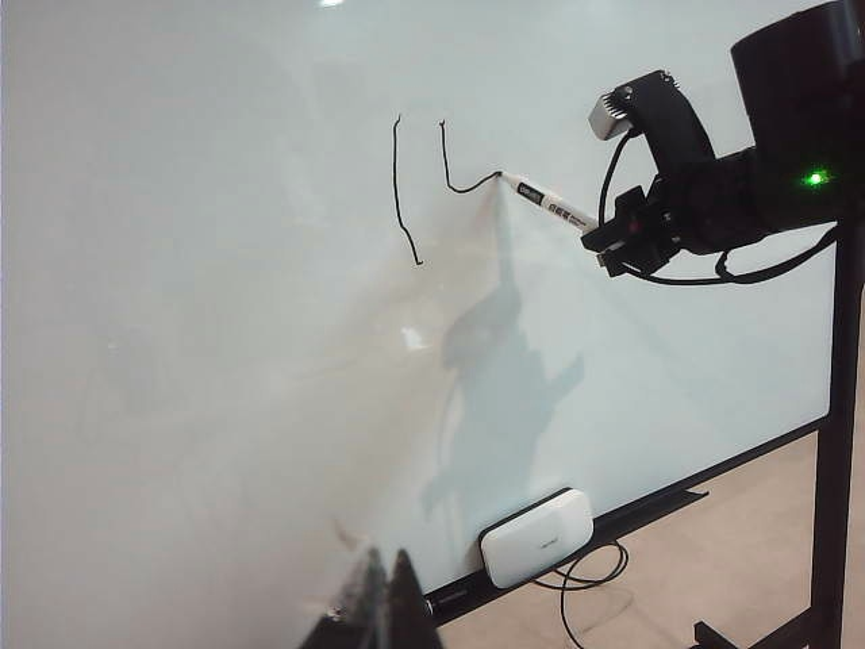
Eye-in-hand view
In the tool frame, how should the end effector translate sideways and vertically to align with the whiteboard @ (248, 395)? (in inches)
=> Move 6.1 in to the left and 8.4 in down.
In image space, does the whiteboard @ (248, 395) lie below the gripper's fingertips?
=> No.
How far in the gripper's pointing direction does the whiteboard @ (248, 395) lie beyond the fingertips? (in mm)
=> Looks like 345 mm.
